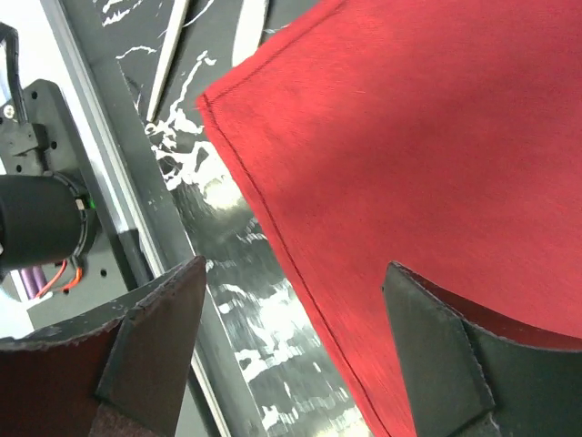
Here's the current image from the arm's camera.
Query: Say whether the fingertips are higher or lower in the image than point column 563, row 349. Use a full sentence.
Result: In the image, the fingertips appear higher than point column 563, row 349.
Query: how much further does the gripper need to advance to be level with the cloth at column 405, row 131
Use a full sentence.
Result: The axial distance from the jaws to the cloth at column 405, row 131 is 8.3 cm.
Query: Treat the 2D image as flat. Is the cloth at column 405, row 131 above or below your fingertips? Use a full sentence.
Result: In the 2D image, the cloth at column 405, row 131 is above the fingertips.
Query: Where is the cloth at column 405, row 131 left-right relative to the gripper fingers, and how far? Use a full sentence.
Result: The arm's lateral step to align the jaws with the cloth at column 405, row 131 is 6.3 cm right.
